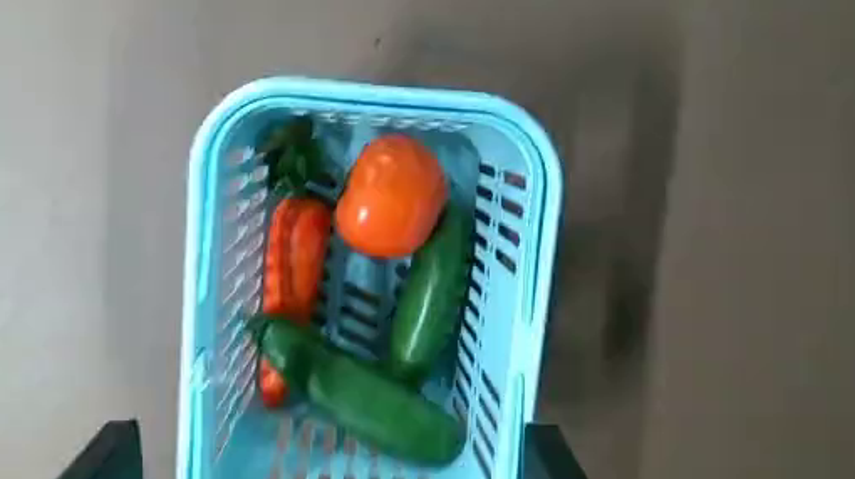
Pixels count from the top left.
range to the light-blue plastic lattice basket at (213, 350)	38 centimetres
the round orange-red tomato at (391, 195) depth (from camera)	42 centimetres
lateral and vertical gripper move to the round orange-red tomato at (391, 195)	2 centimetres to the right; 3 centimetres up
the light-blue plastic lattice basket at (213, 350) side relative to gripper (left/right)	Left
